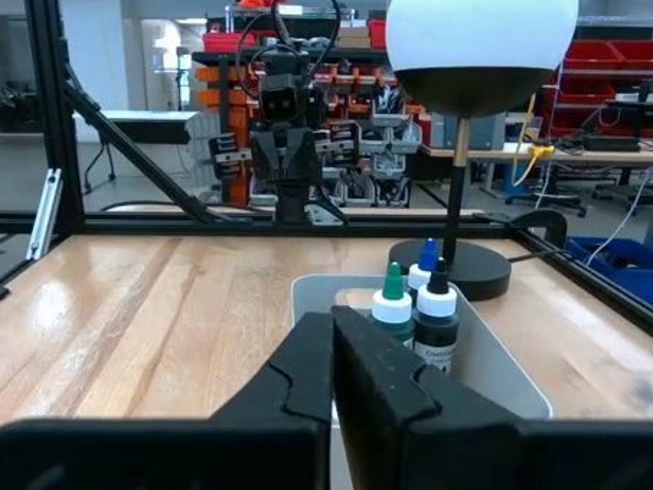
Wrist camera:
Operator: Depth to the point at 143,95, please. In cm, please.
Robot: 453.0 cm
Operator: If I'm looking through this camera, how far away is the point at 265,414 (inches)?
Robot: 2.3 in
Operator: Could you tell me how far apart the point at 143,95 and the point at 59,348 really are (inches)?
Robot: 184.6 in
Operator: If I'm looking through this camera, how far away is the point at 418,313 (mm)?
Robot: 346 mm
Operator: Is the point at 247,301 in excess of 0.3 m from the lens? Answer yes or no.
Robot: yes
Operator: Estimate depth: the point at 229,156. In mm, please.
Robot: 583 mm
